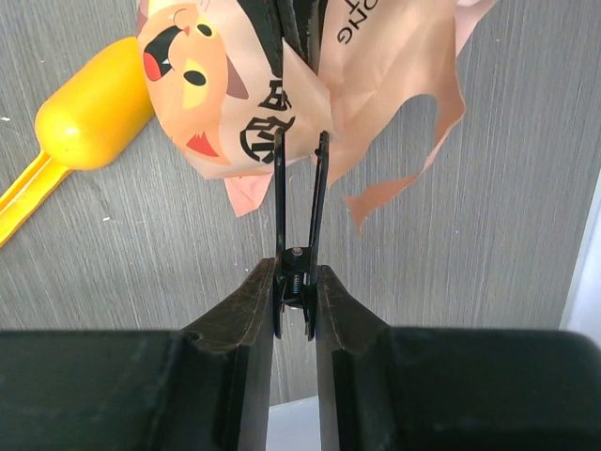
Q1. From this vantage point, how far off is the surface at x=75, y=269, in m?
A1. It's about 0.334 m away.

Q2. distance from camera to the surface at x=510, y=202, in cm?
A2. About 42.5 cm from the camera.

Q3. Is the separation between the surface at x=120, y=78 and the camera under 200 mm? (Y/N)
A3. N

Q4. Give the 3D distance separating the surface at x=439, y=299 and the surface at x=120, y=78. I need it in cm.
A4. It comes to 40.6 cm.

